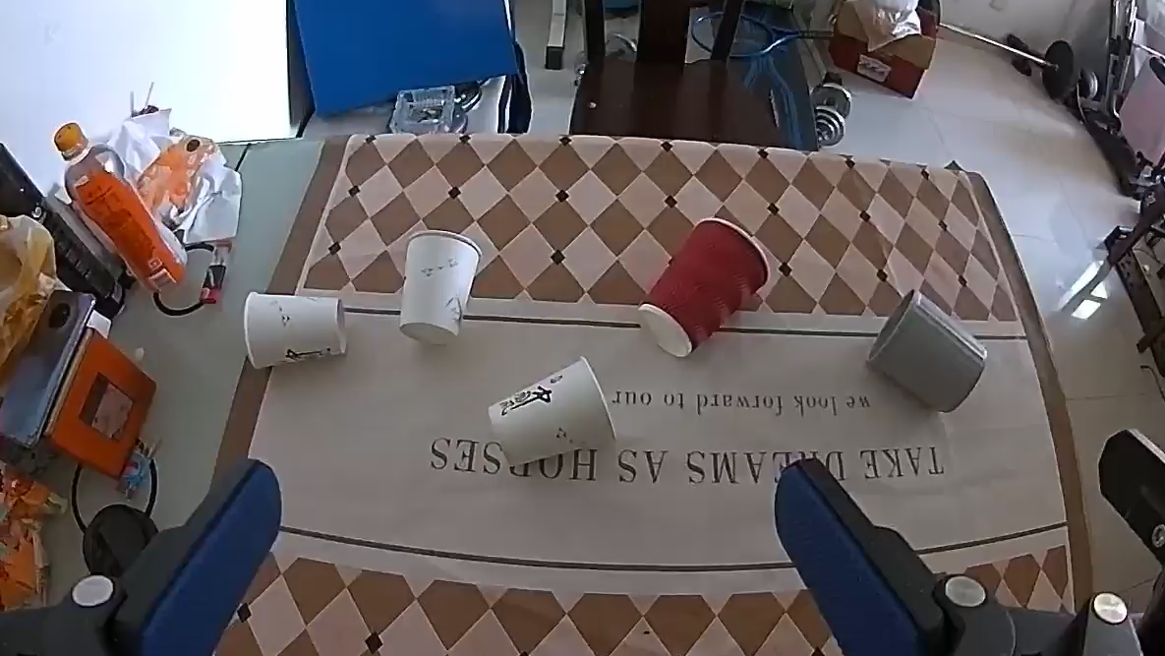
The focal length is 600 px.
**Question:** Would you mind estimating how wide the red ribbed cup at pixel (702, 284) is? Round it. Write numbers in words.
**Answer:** eight centimetres

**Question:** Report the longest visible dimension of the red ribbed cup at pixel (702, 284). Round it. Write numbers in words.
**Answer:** thirteen centimetres

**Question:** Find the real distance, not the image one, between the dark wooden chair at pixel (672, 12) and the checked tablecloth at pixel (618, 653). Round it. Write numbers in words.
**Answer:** one hundred twenty-seven centimetres

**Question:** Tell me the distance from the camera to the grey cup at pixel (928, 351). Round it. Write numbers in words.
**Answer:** forty-seven centimetres

